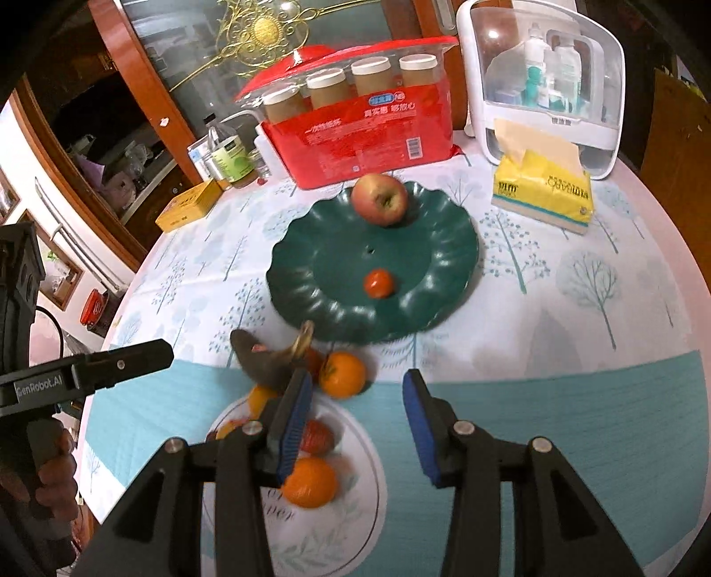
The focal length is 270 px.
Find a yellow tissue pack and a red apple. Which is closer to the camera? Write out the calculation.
Yellow tissue pack: pixel (542, 191), depth ≈ 24.7 cm
Red apple: pixel (380, 199), depth ≈ 29.0 cm
Compare the depths: 24.7 < 29.0
Closer to the camera: yellow tissue pack
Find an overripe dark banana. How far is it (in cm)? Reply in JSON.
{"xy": [267, 364], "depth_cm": 21.2}
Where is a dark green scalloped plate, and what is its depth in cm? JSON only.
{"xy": [427, 249], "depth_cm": 29.6}
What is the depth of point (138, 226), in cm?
105.9
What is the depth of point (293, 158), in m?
0.382
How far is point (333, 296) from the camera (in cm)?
29.6
